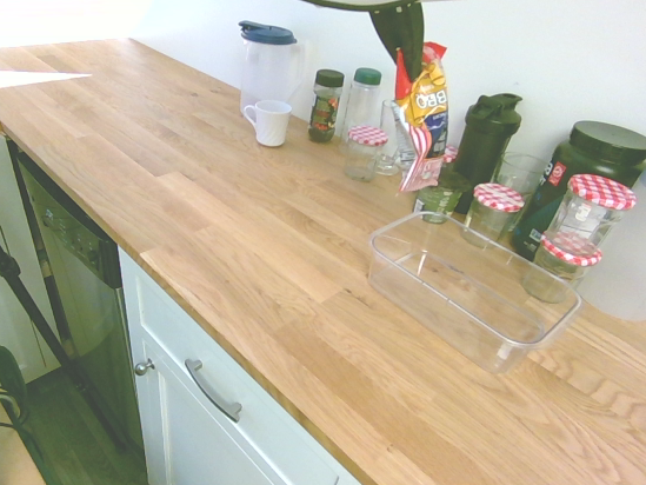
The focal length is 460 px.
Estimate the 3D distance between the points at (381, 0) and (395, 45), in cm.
5.6
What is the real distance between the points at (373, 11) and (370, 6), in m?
0.006
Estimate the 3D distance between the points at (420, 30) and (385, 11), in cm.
4.4
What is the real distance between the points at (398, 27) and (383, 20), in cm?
1.9
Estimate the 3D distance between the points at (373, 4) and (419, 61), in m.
0.081
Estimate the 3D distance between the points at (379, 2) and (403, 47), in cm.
5.5
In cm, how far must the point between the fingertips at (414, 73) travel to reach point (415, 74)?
1.5
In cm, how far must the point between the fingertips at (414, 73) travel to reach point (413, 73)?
1.6
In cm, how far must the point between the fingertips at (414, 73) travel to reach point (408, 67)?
2.0
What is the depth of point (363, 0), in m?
0.468
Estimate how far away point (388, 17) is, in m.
0.473
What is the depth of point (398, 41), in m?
0.493
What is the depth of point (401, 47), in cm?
49.3
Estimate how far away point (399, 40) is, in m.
0.487
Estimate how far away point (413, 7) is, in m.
0.452
